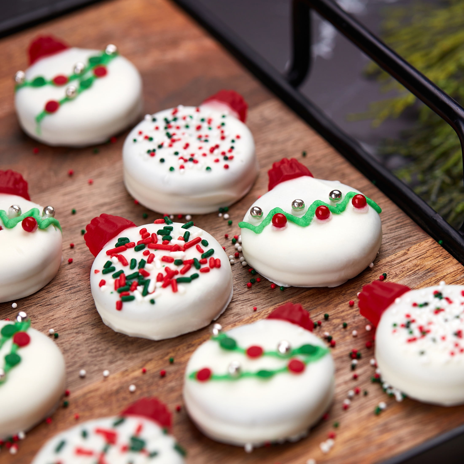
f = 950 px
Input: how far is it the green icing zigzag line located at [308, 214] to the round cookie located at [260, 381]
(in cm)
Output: 7.4 cm
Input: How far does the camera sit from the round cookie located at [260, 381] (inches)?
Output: 11.6 in
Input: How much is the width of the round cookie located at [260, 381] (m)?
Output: 0.048 m
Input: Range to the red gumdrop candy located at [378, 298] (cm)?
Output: 31.9 cm
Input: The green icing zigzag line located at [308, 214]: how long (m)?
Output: 0.049 m
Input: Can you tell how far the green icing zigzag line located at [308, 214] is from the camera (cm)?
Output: 34.2 cm
